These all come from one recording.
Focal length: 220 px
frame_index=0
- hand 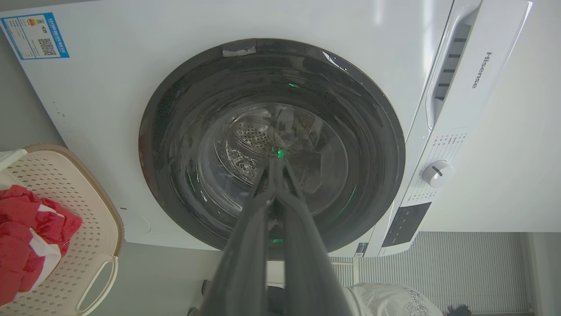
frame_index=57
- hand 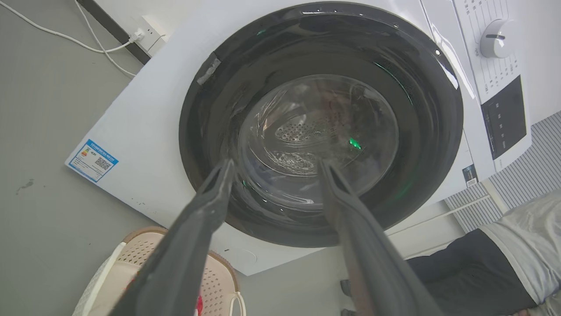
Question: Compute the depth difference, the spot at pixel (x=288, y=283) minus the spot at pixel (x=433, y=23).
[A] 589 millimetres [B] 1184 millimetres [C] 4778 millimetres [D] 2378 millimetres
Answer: A

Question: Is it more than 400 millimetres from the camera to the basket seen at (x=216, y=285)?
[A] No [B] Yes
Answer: B

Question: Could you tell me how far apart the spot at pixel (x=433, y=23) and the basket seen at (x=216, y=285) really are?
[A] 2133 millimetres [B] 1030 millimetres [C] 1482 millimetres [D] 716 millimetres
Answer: D

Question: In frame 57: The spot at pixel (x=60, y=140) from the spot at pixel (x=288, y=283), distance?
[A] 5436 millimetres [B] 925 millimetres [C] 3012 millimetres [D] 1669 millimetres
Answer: B

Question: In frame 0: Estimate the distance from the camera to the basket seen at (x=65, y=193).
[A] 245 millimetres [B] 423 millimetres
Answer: B

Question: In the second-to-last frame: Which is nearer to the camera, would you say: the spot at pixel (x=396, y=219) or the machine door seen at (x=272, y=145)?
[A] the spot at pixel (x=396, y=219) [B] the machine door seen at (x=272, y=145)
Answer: B

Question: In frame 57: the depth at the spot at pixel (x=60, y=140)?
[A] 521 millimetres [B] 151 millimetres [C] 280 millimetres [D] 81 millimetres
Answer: A

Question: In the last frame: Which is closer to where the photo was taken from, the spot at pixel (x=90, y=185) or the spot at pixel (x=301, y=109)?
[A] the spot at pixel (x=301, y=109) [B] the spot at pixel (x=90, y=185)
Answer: A

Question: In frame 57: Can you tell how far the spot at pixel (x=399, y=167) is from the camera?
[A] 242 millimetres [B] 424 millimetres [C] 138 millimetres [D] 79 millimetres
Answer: B

